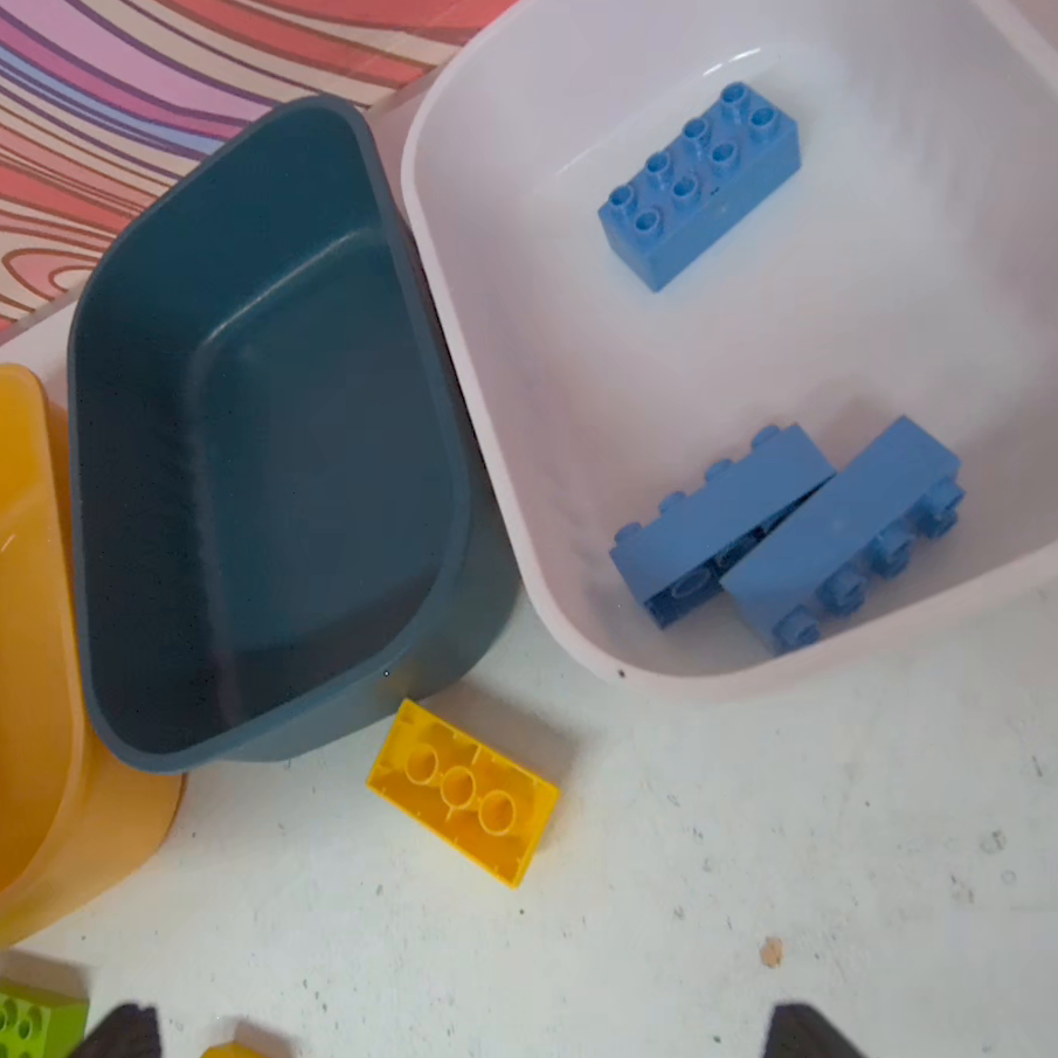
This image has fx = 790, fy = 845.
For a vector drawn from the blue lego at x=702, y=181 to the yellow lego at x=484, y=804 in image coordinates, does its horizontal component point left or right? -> Left.
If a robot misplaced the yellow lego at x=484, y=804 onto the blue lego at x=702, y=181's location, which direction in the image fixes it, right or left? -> Left.
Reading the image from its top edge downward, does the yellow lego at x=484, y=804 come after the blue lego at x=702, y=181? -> Yes.
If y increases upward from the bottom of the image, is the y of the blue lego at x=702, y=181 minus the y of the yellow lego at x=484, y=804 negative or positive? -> Positive.
